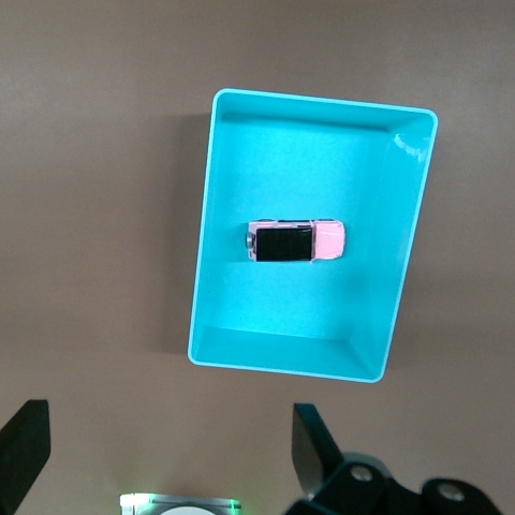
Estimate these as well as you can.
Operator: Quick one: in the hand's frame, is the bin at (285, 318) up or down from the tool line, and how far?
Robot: down by 73 mm
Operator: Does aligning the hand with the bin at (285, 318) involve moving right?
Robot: yes
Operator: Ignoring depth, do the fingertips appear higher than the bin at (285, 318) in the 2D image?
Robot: no
